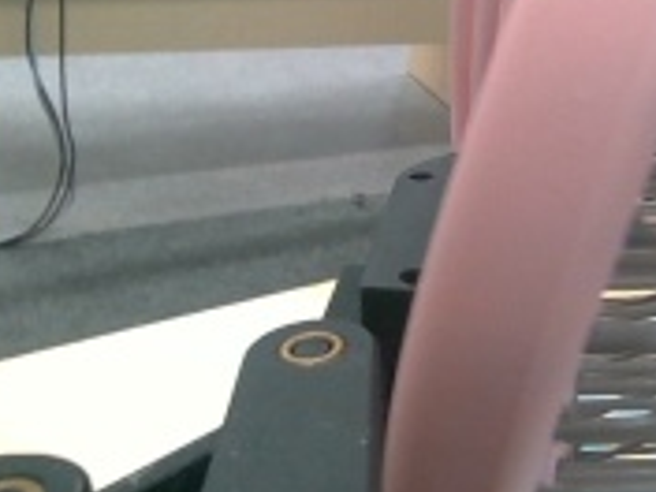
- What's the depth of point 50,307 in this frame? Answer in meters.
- Around 1.430m.
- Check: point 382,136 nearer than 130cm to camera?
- No
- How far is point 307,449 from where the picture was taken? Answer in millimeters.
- Estimated at 66mm.
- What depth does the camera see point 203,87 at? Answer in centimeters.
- Point 203,87 sits about 212.4cm away.
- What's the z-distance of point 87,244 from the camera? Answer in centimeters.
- 156.8cm, roughly.
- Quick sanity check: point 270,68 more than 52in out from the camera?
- Yes
